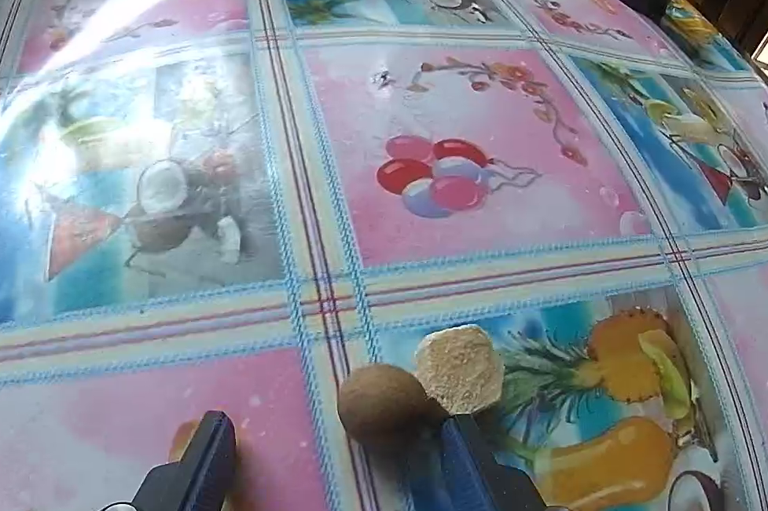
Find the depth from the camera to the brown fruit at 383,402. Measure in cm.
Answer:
11.6 centimeters
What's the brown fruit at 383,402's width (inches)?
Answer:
0.9 inches
